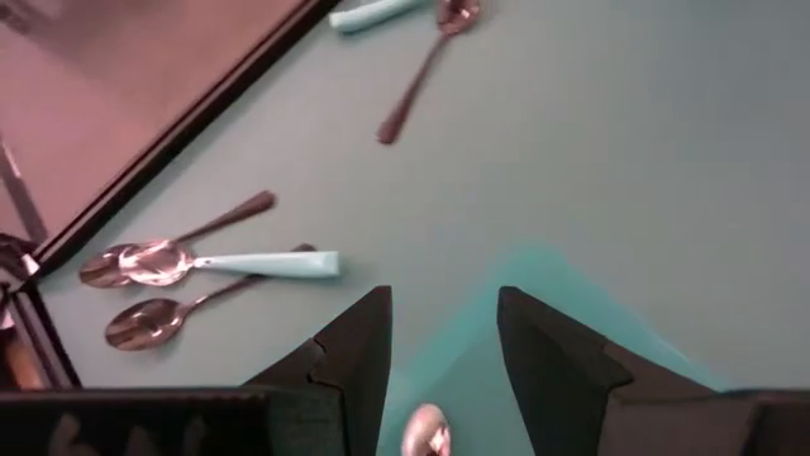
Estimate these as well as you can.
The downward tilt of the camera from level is 65 degrees.
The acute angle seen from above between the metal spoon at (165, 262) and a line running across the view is 1 degree.
